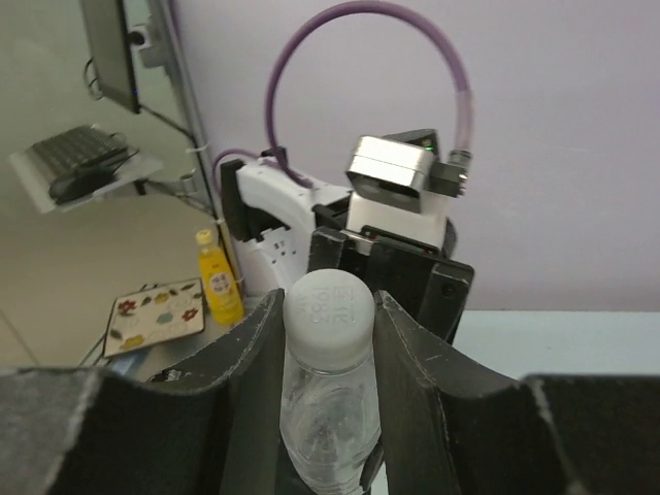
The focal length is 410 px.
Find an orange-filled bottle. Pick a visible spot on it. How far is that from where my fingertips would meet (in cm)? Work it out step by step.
Where the fingertips would meet: pixel (331, 295), depth ≈ 14.9 cm
Orange-filled bottle: pixel (219, 276), depth ≈ 81.6 cm
Ahead = object depth - fingertip depth = 81.6 - 14.9 = 66.7 cm
Right of the fingertips ≈ -23.2 cm
Down from the fingertips ≈ 3.7 cm
Straight-line distance = √(ahead² + right² + down²) = √(66.7² + (-23.2)² + 3.7²) = 70.7 cm
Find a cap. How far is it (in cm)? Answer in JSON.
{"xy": [328, 320], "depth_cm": 13.4}
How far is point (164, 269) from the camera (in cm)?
100.5
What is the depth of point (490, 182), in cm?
75.5
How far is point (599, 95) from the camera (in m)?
0.651
